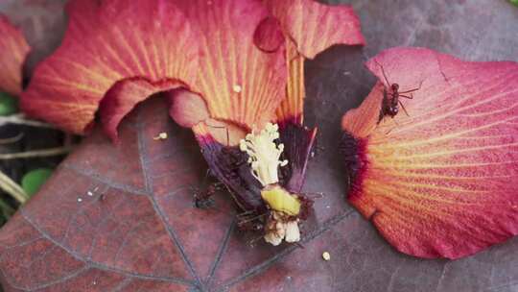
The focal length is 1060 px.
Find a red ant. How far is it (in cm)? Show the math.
Pixel: (394, 99)
Edge pixels: (382, 66), (391, 117)
Apparent size = √((391 - 382)² + (117 - 66)²) = 52 px
Actual size ≈ 1.0 cm
Depth = focal length × actual size / apparent size = 1060 × 1.0 / 52 = 20.4 cm
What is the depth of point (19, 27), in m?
0.24
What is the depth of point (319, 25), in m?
0.22
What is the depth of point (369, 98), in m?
0.21
